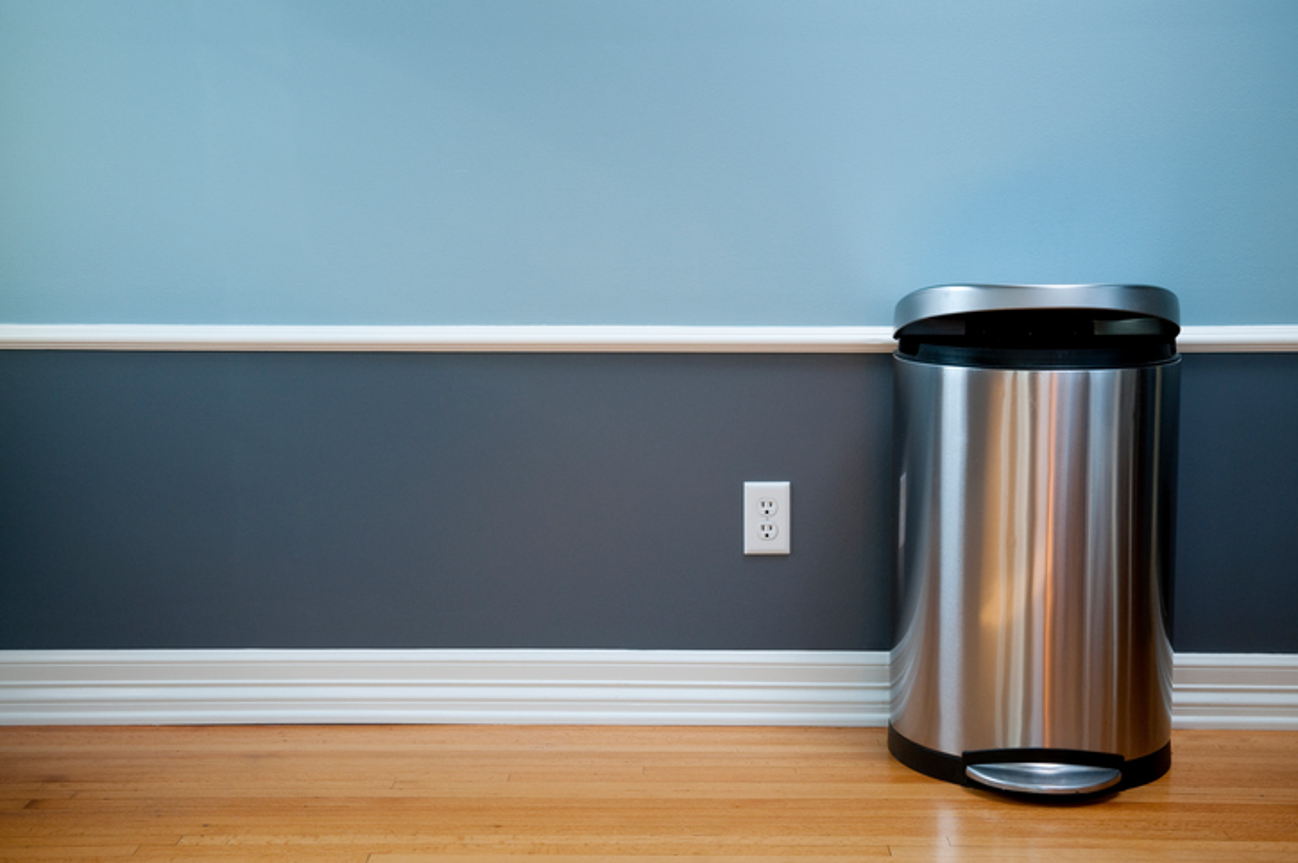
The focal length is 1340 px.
Q: how far away is the trash can lid from the camera in this shot
Reply in plain English.
A: That's 1.68 meters.
Q: camera to the trash can black base distance pls
Reply in plain English.
A: The depth is 1.80 meters.
Q: Would you say the spot at pixel 231,281 lies more than 1 meter from where the camera is? Yes or no?
A: Yes
Q: what is distance between the stainless steel trash can at 1035,532 and the trash can black base at 964,761
Reply in plain English.
A: Looks like 0.33 meters.
